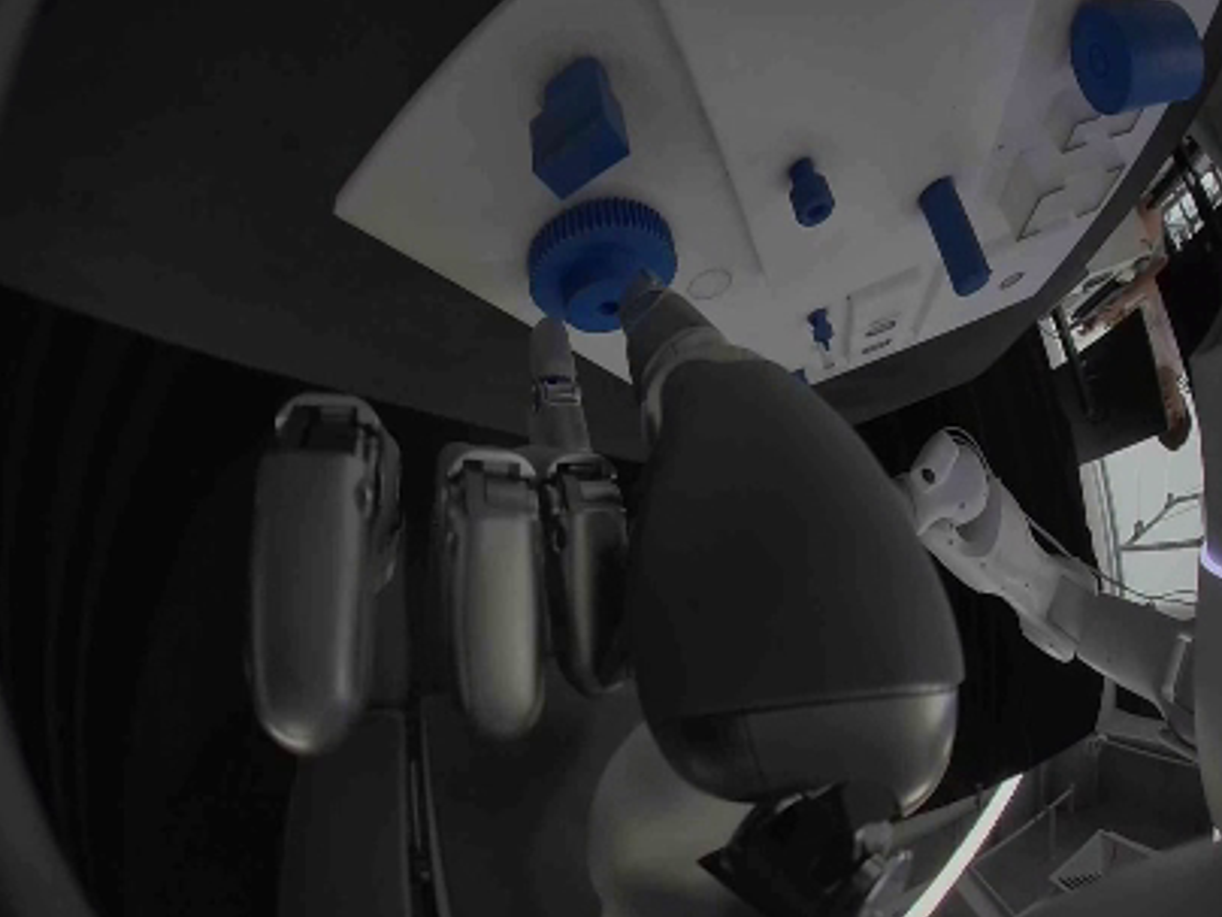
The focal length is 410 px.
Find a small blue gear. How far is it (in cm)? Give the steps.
Pixel: (579, 264)
Endpoints: (543, 307), (657, 212)
Apparent size = √((657 - 543)² + (307 - 212)²) = 148 px
True size ≈ 5.4 cm
Distance = focal length × true size / apparent size = 410 × 5.4 / 148 = 15.0 cm
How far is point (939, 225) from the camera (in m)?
0.126
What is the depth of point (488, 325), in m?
0.200
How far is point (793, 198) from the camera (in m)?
0.115
